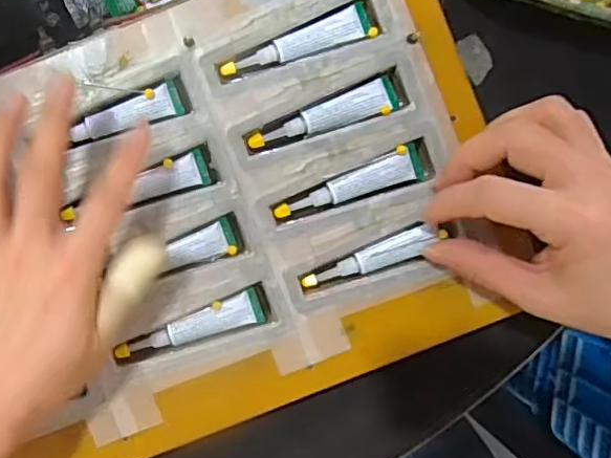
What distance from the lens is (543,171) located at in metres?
0.303

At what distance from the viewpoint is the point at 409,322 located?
1.172ft

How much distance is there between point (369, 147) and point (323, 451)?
0.645 feet

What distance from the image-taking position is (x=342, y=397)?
38.6cm

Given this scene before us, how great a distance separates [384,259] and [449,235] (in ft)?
0.128

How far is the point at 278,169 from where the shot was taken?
33.5cm

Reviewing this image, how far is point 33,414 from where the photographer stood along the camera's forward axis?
26.0 centimetres

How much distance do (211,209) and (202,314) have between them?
0.195 feet

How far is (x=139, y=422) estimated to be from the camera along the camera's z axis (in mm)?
331

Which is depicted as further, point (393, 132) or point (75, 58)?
point (393, 132)

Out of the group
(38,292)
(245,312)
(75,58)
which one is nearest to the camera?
(38,292)

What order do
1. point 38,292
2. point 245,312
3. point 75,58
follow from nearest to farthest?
point 38,292
point 75,58
point 245,312

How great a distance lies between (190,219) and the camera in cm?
32.9

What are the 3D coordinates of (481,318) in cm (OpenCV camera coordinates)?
(9.3, 4.9, 36.2)

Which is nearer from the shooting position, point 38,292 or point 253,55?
point 38,292

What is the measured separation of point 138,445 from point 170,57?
0.220 m

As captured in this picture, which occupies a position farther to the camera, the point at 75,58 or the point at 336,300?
the point at 336,300

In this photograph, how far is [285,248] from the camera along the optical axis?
0.338 m

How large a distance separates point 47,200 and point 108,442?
0.151 meters

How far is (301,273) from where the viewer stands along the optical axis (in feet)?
1.121

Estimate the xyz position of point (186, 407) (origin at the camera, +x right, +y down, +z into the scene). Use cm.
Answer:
(-6.8, 10.1, 33.5)

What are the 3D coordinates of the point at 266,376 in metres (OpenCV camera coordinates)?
(-0.024, 0.083, 0.343)

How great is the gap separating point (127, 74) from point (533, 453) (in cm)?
78.2
